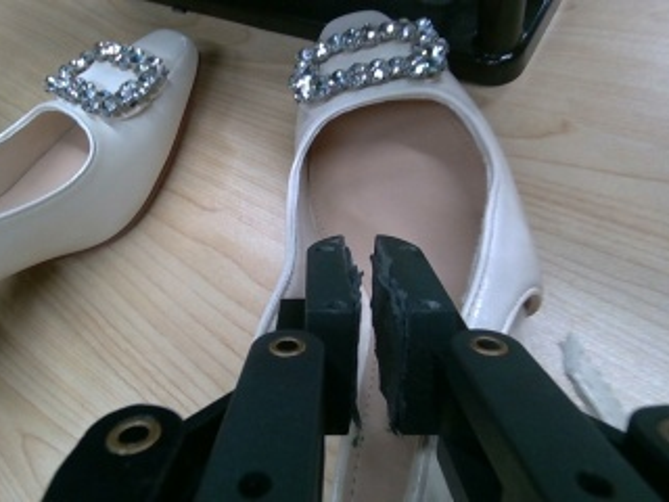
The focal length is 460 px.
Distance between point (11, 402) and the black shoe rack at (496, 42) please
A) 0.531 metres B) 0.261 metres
B
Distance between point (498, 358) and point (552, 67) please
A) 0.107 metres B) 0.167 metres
B
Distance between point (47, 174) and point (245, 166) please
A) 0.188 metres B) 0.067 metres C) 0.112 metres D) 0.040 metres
C
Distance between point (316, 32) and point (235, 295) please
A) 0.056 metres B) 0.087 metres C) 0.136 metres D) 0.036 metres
C
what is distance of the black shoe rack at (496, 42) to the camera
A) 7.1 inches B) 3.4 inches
A
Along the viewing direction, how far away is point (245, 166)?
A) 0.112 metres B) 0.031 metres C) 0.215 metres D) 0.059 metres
C
